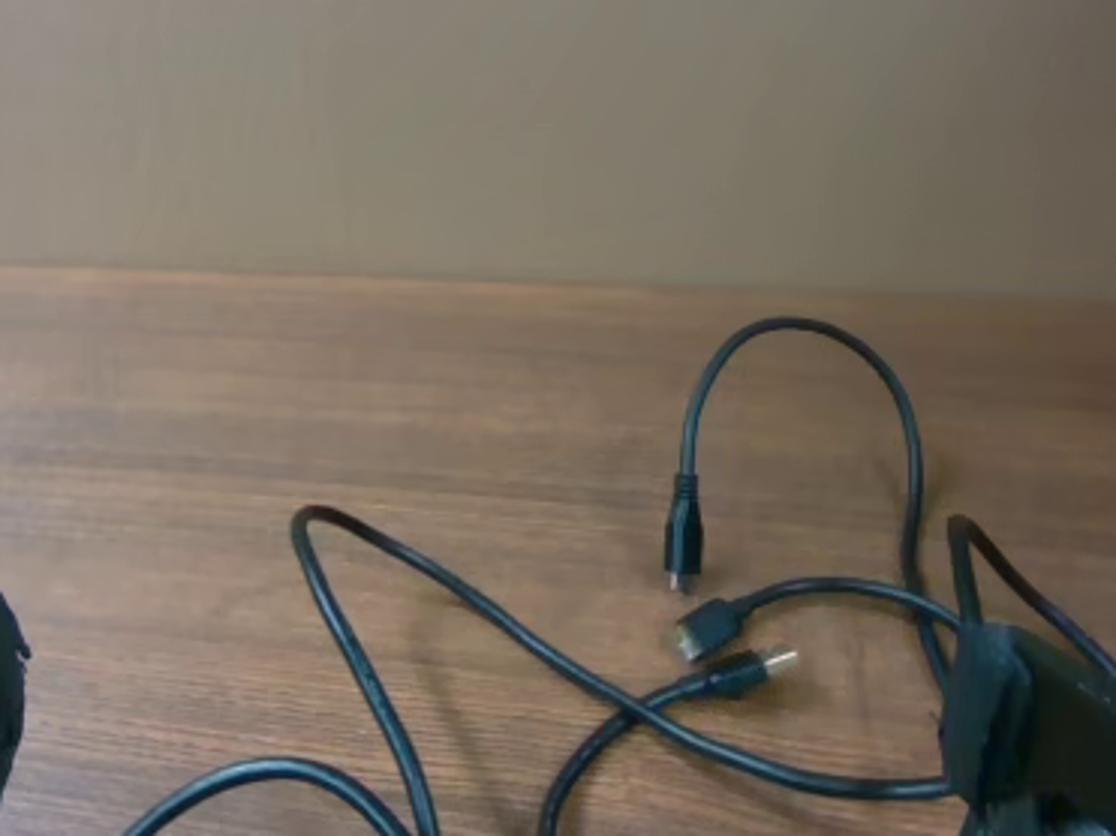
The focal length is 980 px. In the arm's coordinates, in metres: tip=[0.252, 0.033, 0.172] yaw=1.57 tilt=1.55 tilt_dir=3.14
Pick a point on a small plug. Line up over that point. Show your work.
Small plug: pixel (684, 509)
Where the gripper would land: below the image
Error right in the image ≈ 0.068 m
Error up in the image ≈ 0.235 m
Image right, in the arm's axes = (cos(yaw), sin(yaw)) = (cos(1.57), sin(1.57)) = (0.001, 1.000)
Image up, in the arm's axes = (-sin(yaw), cos(yaw)) = (-1.000, 0.001)
Move = error right × image right + error up × image up = 0.068 × (0.001, 1.000) + 0.235 × (-1.000, 0.001) = (-0.235, 0.068) m
Goal = tip + move = (0.252, 0.033) + (-0.235, 0.068) = (0.017, 0.101) m
Distance to move = √((-0.235)² + 0.068²) = 0.245 m
Lined up before the move (within 0.02 m)? 0.245 ≥ 0.02, so no
